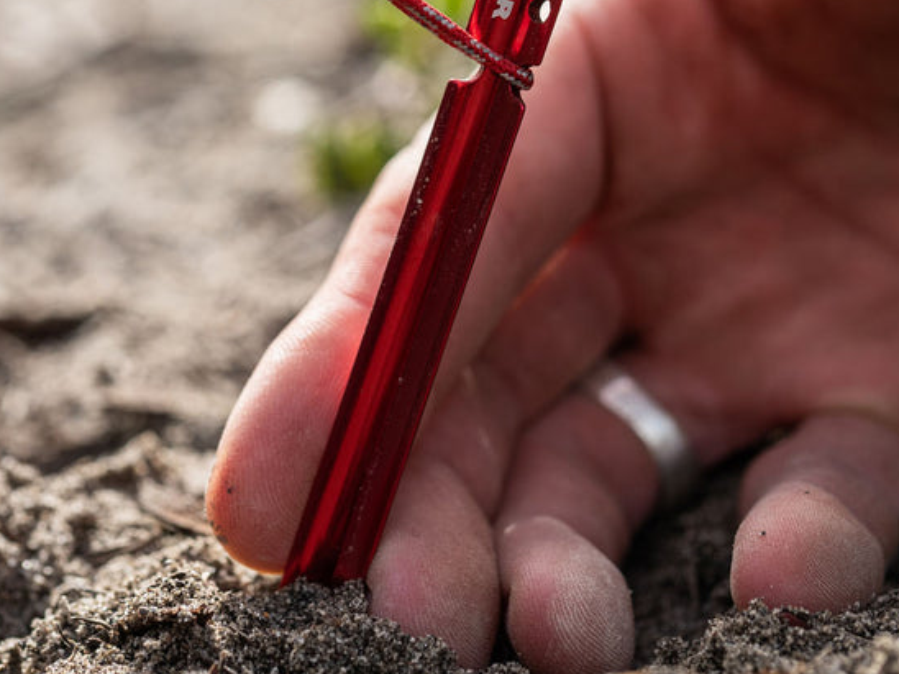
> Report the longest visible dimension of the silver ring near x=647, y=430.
approx. 2.0 cm
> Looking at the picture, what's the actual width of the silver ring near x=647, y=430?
approx. 0.5 cm
